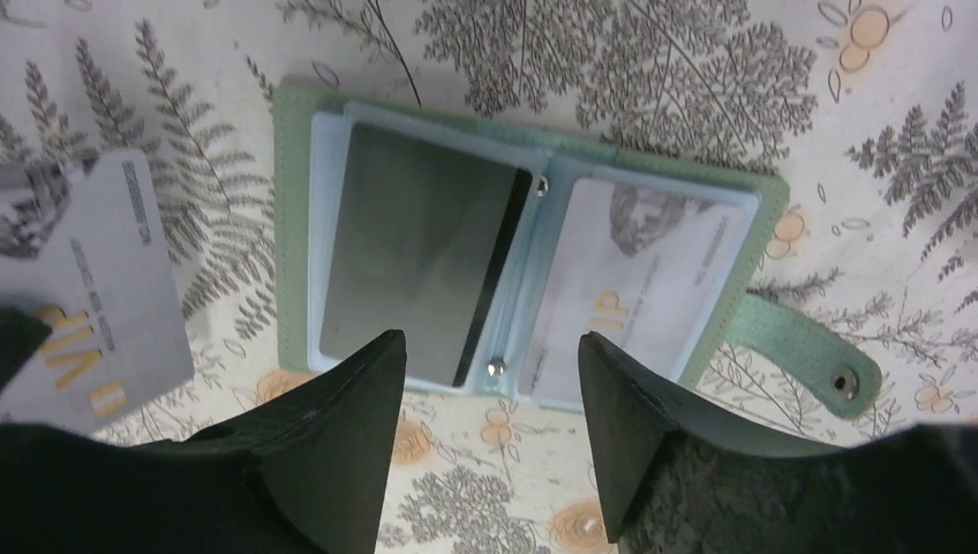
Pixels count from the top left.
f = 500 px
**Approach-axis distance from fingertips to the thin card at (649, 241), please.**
28 mm

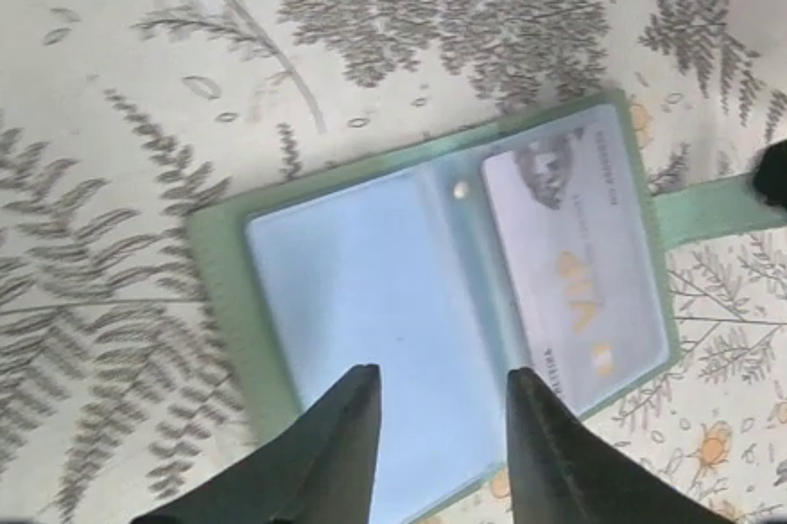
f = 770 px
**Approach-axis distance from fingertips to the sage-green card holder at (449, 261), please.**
69 mm

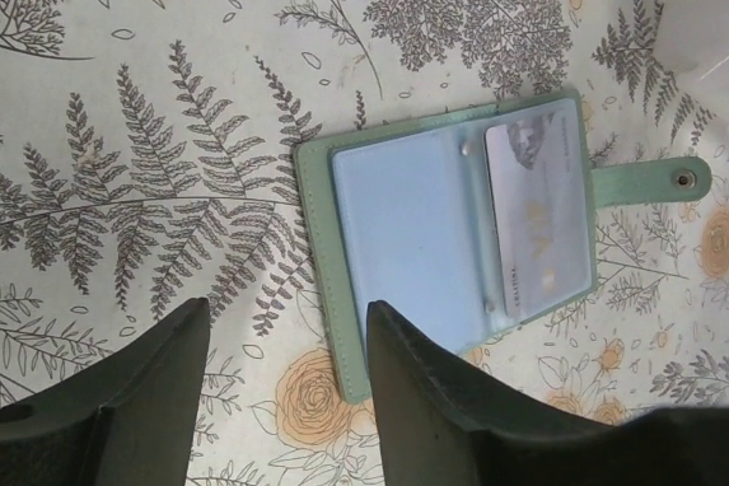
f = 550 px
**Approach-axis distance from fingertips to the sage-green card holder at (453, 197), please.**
79 mm

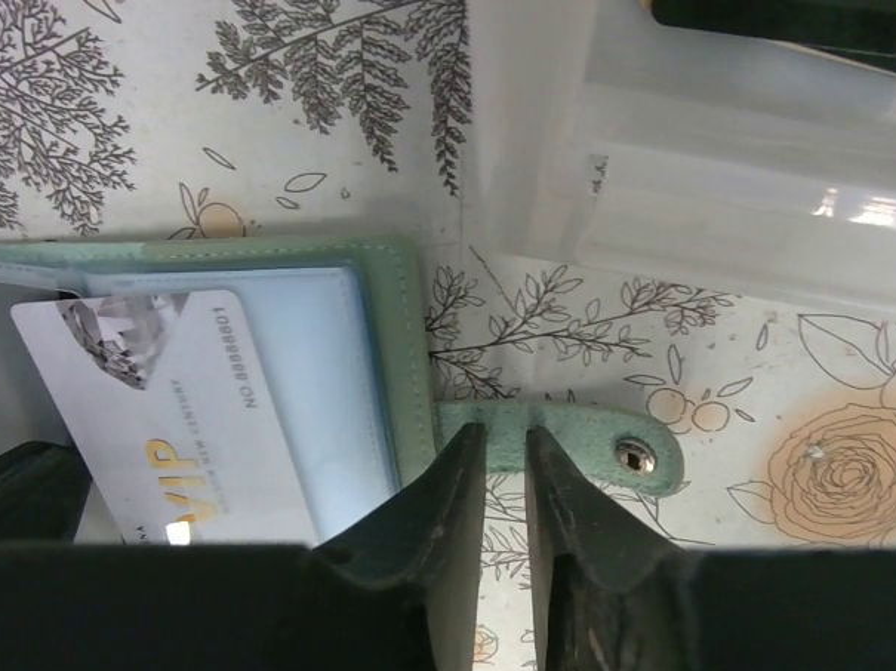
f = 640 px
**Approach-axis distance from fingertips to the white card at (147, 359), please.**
8 mm

